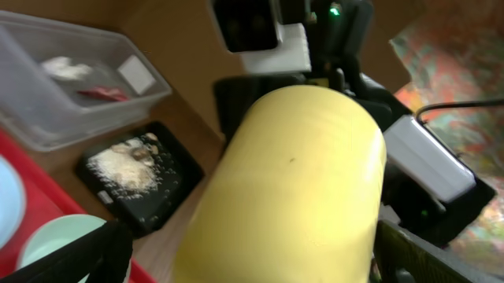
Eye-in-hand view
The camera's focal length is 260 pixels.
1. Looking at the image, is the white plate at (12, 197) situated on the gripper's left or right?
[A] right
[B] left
B
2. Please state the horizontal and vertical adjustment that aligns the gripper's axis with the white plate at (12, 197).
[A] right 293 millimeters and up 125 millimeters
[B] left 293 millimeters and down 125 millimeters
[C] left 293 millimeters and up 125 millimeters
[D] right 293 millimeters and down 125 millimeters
B
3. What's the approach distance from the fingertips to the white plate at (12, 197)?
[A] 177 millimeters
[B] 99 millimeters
A
